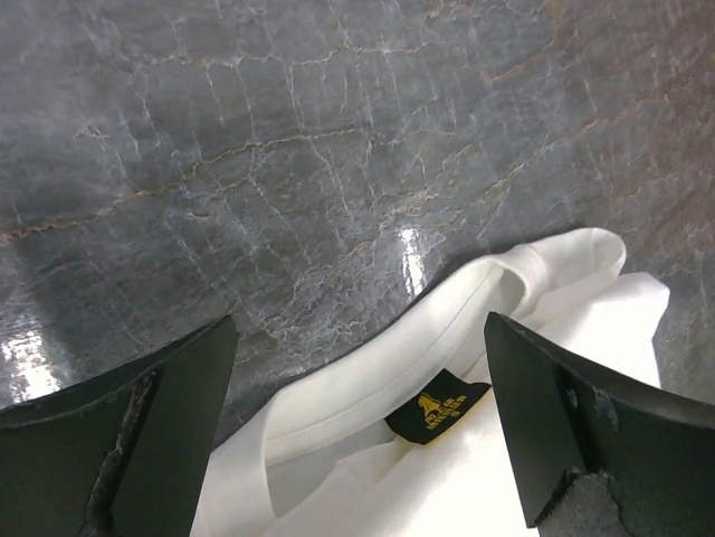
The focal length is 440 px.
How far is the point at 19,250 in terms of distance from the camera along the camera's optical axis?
135 millimetres

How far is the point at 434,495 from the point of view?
0.508ft

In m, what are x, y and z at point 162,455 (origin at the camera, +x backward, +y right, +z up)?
(-0.096, -0.044, -0.041)

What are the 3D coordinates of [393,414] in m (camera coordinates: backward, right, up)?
(-0.194, 0.013, -0.064)

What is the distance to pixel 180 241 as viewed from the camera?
15.8 centimetres

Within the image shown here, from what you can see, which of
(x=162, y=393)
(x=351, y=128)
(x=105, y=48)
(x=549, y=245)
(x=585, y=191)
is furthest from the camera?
(x=585, y=191)

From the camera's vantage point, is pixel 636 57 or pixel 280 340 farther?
pixel 636 57

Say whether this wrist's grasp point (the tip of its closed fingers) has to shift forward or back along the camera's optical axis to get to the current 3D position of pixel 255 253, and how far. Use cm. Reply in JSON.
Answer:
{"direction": "forward", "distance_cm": 2.2}

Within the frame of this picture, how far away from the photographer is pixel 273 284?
0.175 metres

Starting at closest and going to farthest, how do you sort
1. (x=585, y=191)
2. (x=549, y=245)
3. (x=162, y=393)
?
(x=162, y=393) < (x=549, y=245) < (x=585, y=191)

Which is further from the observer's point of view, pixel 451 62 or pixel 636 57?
pixel 636 57

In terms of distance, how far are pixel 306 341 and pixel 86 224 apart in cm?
9.1

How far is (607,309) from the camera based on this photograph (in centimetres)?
20.7

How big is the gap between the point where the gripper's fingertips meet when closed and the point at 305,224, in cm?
5.3

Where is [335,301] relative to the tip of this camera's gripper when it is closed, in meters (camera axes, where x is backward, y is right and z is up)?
(-0.040, -0.010, 0.005)

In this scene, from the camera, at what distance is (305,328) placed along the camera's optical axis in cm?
18.3

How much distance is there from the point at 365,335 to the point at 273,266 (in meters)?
0.053

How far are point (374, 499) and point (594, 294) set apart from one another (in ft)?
0.464

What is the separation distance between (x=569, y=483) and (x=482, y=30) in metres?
0.212

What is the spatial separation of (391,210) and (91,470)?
0.154 metres

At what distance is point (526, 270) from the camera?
0.215 metres

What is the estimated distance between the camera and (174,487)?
0.101 m

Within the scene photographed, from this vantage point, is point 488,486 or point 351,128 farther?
point 351,128

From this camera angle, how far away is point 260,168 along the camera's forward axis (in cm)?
17.0

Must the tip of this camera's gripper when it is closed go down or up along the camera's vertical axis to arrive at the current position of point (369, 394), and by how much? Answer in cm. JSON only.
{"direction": "down", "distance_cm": 3.7}

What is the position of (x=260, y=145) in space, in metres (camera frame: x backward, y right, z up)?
(-0.170, -0.040, 0.048)

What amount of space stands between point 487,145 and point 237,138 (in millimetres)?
128
